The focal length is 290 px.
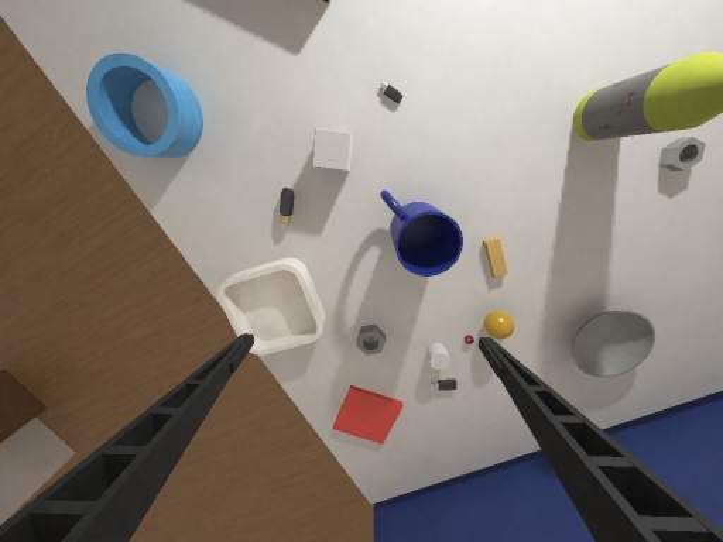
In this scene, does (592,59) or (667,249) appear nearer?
(592,59)

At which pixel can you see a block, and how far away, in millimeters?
(332,150), 328 millimeters

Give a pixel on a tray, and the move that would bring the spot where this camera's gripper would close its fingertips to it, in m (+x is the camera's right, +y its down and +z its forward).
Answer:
(274, 305), offset (-0.131, 0.025, 0.325)

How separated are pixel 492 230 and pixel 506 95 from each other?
0.159 m

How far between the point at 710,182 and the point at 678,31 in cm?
18.1

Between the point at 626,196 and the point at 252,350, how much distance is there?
0.545m

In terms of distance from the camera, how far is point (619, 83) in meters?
0.291

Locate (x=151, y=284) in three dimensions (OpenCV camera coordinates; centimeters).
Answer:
(-93.1, 6.0, 129.8)

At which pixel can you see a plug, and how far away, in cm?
(287, 205), 37.3 cm

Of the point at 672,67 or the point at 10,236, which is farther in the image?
the point at 10,236

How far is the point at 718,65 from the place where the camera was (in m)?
0.213

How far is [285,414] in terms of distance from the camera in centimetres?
152.1

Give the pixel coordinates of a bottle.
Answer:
(654, 100)

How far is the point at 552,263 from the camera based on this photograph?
40.3cm

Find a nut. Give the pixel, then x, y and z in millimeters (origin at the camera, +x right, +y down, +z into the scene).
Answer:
(367, 345), at (10, 113, 448)

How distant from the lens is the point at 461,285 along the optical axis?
1.375 ft

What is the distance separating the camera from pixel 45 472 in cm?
152.5

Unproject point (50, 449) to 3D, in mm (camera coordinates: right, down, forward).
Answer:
(-1678, 963, 1576)

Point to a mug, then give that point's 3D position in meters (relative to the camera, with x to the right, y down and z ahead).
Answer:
[424,237], at (0.085, -0.045, 0.394)

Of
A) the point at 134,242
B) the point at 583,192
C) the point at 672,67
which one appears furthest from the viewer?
the point at 134,242

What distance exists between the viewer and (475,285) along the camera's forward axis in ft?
1.372

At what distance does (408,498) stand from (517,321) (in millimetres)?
433

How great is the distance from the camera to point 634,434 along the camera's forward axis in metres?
0.496
